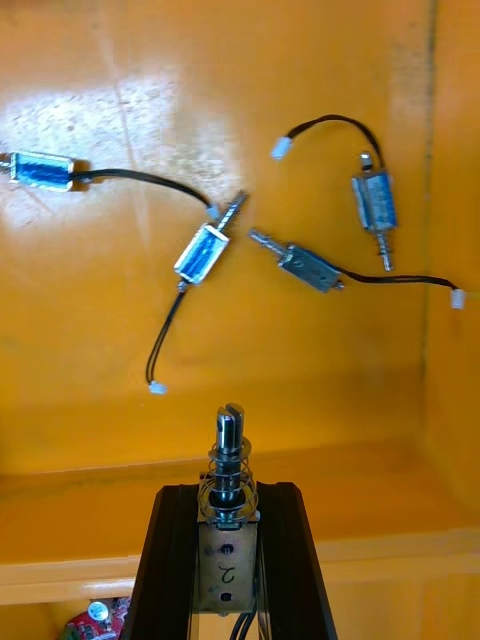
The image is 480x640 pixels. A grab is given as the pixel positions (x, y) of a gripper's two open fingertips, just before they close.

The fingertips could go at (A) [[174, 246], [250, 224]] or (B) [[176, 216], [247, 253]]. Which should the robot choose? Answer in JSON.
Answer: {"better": "B", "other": "blocked"}

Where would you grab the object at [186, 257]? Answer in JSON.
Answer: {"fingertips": [[186, 212], [243, 255]]}

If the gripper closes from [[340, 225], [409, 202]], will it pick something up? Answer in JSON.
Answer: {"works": true}

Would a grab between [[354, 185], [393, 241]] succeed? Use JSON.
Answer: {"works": false, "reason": "too_narrow"}

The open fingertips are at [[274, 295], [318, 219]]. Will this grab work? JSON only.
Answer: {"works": true}

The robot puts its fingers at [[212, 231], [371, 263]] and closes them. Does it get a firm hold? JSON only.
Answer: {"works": false, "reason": "blocked"}

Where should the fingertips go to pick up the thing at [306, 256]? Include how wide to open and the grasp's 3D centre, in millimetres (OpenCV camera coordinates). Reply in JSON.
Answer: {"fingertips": [[272, 282], [308, 224]], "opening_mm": 37, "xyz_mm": [32, -30, 214]}

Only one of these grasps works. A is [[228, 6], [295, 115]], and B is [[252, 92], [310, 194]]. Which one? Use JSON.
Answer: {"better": "B", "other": "finger_hits_object"}

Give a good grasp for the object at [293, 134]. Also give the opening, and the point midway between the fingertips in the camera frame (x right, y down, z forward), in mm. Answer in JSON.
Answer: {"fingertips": [[270, 116], [305, 163]], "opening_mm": 27, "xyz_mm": [28, -81, 186]}

